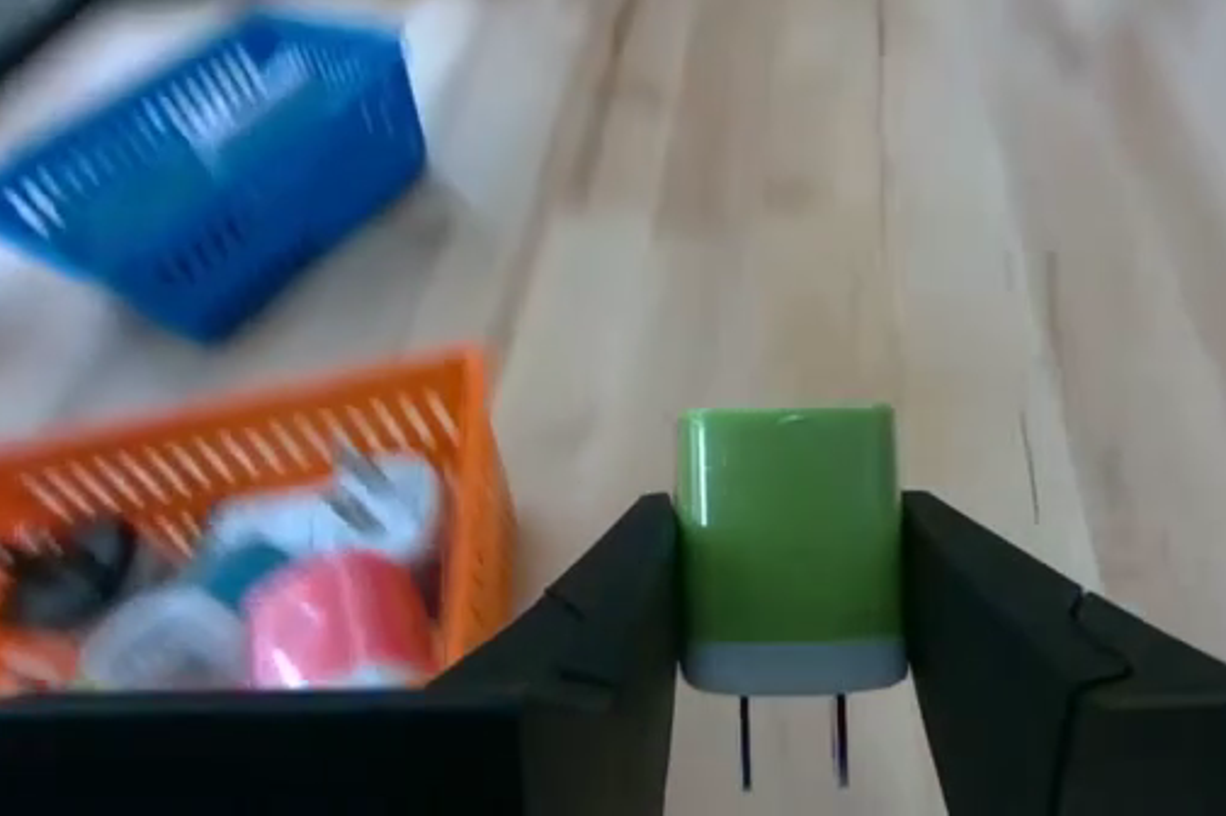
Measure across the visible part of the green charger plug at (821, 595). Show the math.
Real size ≈ 2.4 cm
Edges: (686, 599), (899, 593)
Size in the image = √((899 - 686)² + (599 - 593)²) = 213 px
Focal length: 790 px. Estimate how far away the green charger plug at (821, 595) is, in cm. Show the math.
Distance = focal length · real size / size in the image = 790 · 2.4 / 213 = 8.9 cm
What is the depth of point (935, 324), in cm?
24.9
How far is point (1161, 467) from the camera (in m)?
0.205
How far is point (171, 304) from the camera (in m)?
0.273
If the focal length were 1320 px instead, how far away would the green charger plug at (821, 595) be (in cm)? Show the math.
Distance = focal length · real size / size in the image = 1320 · 2.4 / 213 = 14.9 cm
